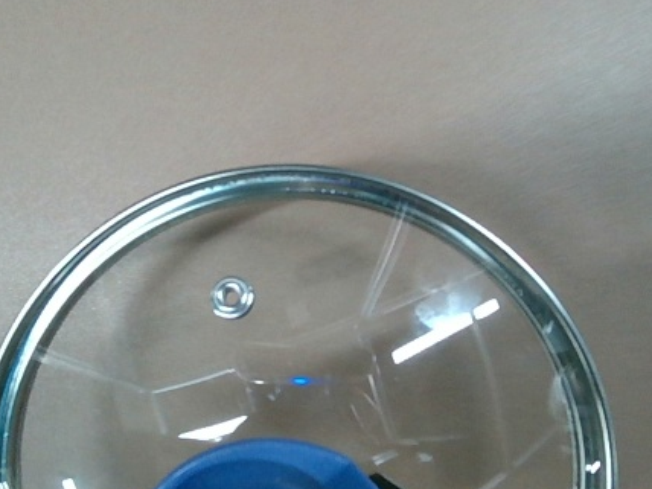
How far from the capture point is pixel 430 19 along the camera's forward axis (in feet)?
0.67

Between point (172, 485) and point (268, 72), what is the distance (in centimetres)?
13.9

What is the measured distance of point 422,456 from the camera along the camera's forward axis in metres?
0.19

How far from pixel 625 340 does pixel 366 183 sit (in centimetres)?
11.0

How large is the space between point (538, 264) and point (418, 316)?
48 millimetres

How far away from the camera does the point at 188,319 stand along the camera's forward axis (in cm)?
19.4

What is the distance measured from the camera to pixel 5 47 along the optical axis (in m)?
0.20

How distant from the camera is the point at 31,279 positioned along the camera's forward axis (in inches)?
8.01

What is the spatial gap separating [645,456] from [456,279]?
9.6cm

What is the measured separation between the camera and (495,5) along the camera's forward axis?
0.666 ft

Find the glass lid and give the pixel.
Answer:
[293, 313]

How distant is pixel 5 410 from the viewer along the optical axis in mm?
159

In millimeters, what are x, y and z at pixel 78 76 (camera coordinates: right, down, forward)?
(-84, -57, 203)

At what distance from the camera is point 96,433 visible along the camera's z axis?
0.20 m

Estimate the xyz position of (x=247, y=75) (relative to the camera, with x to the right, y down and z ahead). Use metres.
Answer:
(-0.027, -0.057, 0.203)
